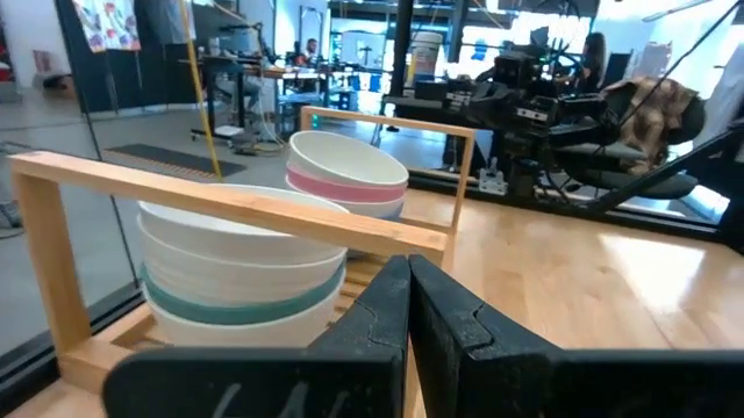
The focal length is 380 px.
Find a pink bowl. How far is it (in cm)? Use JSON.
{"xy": [363, 193], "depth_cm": 41.1}
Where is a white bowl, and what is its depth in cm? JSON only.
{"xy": [331, 156], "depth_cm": 50.8}
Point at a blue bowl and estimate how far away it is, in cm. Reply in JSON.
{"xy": [257, 312], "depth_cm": 23.4}
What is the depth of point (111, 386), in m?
0.034
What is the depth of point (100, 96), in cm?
449.1
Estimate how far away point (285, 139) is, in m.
4.368
